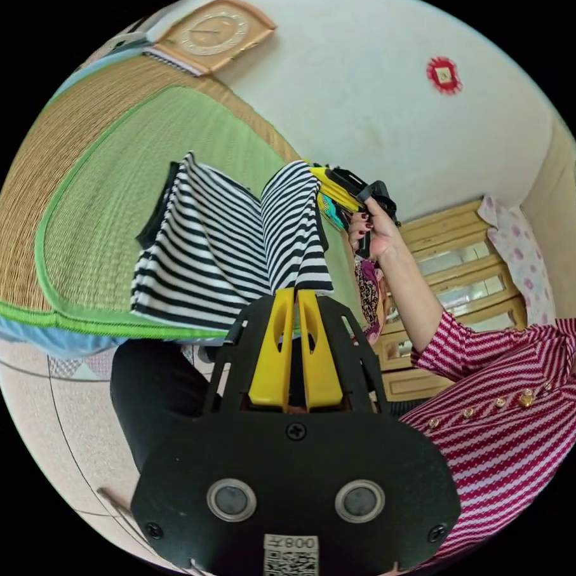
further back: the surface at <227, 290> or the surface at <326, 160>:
surface at <326, 160>
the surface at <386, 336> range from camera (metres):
1.752
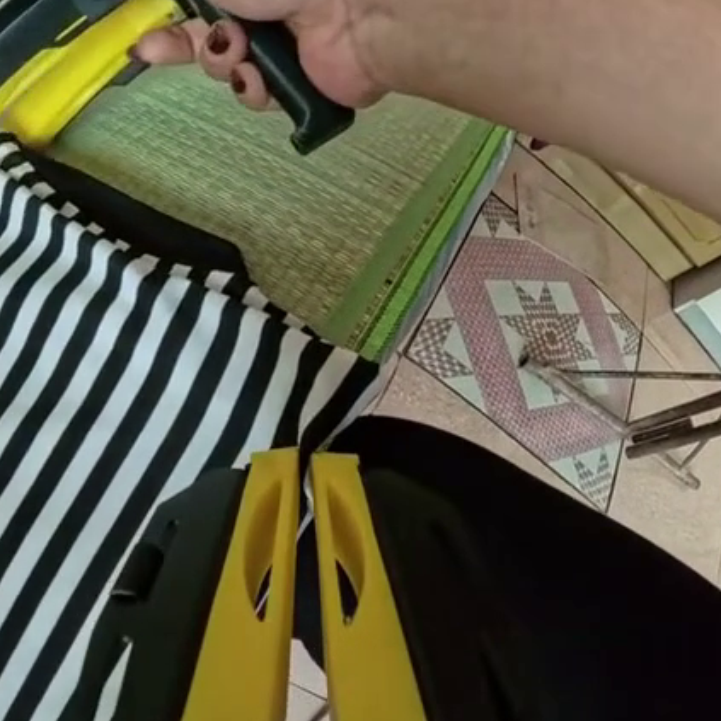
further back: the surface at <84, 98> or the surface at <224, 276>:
surface at <84, 98>
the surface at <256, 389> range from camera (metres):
0.188
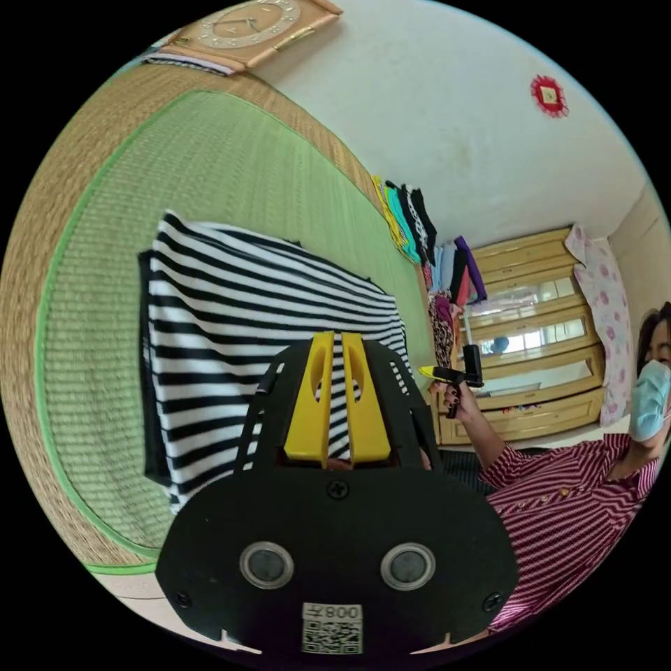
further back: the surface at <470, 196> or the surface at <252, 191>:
surface at <470, 196>
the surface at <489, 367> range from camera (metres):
1.599
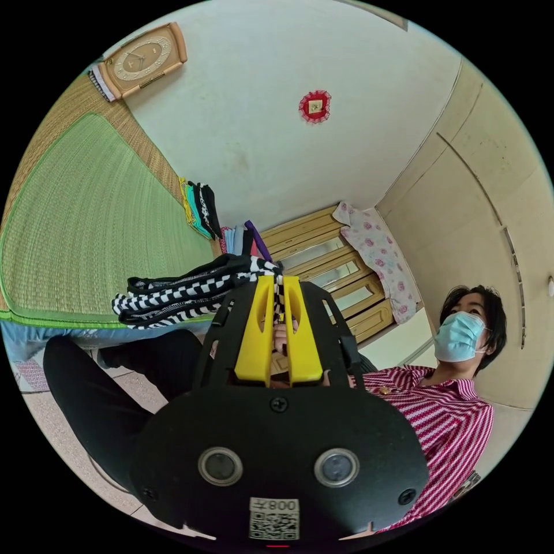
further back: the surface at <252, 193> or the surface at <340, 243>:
surface at <340, 243>
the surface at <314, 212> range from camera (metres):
2.440
